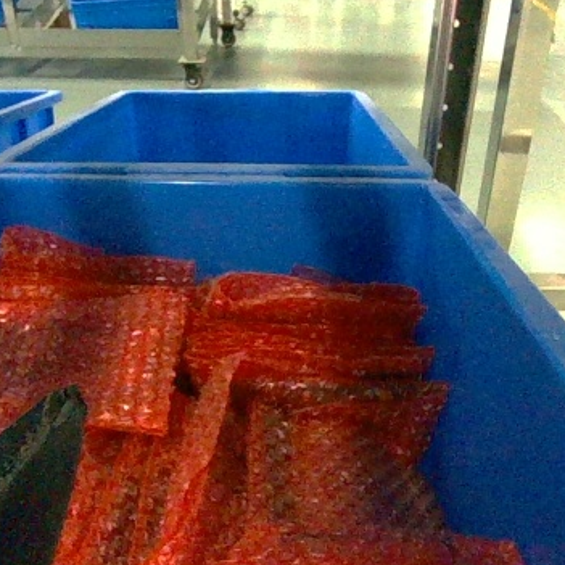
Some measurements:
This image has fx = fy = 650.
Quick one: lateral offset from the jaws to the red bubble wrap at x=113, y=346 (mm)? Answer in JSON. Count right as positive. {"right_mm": -107}
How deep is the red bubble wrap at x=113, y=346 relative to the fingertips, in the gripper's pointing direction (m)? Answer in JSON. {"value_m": 0.214}
